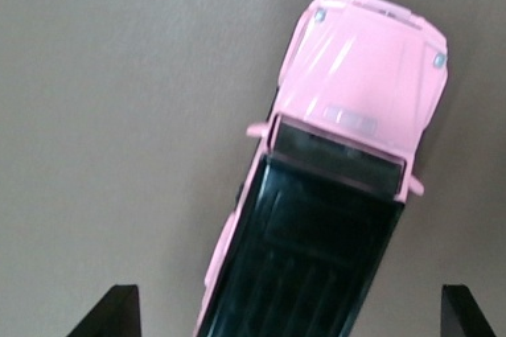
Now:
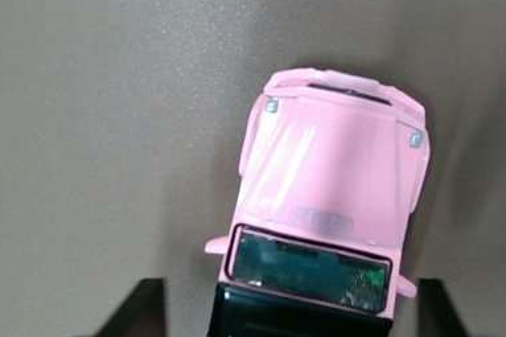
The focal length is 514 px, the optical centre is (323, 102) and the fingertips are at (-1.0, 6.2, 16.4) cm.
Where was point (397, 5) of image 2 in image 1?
out of view
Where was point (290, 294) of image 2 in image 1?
[320, 171]
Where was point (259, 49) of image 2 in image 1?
out of view
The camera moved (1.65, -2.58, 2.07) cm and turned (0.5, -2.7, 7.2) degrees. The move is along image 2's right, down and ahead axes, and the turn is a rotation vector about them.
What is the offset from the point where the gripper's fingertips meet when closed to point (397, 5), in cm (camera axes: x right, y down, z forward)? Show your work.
Match in image 1: out of view, so can't triangulate
Depth by eye ≈ 15.5 cm
Right of the camera = (x - centre x) · depth / focal length = (397 - 323) · 15.5 / 514 = 2.2 cm
Down from the camera = (y - centre y) · depth / focal length = (5 - 102) · 15.5 / 514 = -2.9 cm
From the fingertips = (right, down, depth) - fingertips = (2.2, -2.9, 15.5) - (-1.0, 6.2, 16.4) = (3.2, -9.1, -0.9) cm
Between the fingers? no
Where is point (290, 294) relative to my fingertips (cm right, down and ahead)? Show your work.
Match in image 1: (320, 171)
Lens distortion: small
Without the rotation = (320, 171) rotated by (-0.5, 2.7, -7.2) degrees = (353, 174)
Parallax in y = 174 - 294 = -120 px
Pixels from centre = 174 - 102 = 72 px
Depth = (focal length · move down - pixels from centre · move ahead) / parallax = (514 · (-2.58) - 72 · 2.07) / (-120) = (-1326.12 - 149.04) / (-120) = -1475.16 / (-120) = 12.3 cm
Right of the camera = (x - centre x) · depth / focal length = (290 - 323) · 12.3 / 514 = -0.8 cm
Down from the camera = (y - centre y) · depth / focal length = (294 - 102) · 12.3 / 514 = 4.6 cm
From the fingertips = (right, down, depth) - fingertips = (-0.8, 4.6, 12.3) - (-1.0, 6.2, 16.4) = (0.2, -1.6, -4.1) cm
Between the fingers? no
